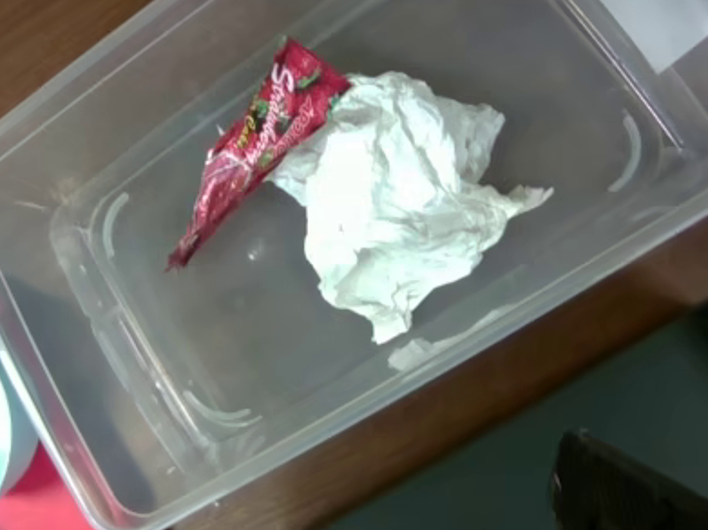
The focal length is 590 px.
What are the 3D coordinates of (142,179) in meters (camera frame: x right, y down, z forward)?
(-0.126, -0.050, 0.333)

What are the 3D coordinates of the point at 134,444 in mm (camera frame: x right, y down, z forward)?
(-124, 102, 323)

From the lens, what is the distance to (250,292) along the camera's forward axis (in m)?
0.32

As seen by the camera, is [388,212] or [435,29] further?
[435,29]

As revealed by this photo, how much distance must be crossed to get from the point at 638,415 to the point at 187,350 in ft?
0.76

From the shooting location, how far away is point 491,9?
1.066 ft

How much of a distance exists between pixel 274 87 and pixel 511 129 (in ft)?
0.41

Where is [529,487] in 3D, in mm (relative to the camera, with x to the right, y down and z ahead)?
(86, 111, 311)

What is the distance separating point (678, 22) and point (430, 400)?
20.5 centimetres

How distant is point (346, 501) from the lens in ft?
1.04

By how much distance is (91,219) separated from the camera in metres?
0.33

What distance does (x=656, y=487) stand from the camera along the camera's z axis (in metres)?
0.08

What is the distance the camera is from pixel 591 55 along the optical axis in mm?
319

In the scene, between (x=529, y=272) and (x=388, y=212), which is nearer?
(x=388, y=212)

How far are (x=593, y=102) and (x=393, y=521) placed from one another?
239mm

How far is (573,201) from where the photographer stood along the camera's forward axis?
1.031ft

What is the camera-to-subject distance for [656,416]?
12.22 inches

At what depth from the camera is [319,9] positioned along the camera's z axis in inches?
12.70

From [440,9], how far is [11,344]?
0.28m

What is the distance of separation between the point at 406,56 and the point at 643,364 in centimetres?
19.8

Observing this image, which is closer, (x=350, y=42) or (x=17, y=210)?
(x=17, y=210)
